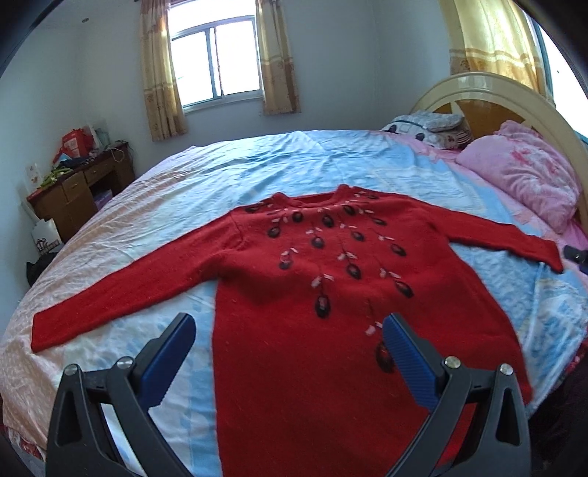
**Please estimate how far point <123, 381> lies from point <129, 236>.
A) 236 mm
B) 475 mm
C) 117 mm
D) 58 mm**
B

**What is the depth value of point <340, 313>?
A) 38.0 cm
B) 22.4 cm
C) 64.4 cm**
B

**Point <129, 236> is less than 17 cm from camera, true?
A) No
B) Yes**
A

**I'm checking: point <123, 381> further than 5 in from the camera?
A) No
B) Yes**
A

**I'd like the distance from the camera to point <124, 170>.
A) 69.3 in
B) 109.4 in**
A

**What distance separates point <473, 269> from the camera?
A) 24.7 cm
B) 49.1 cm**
A

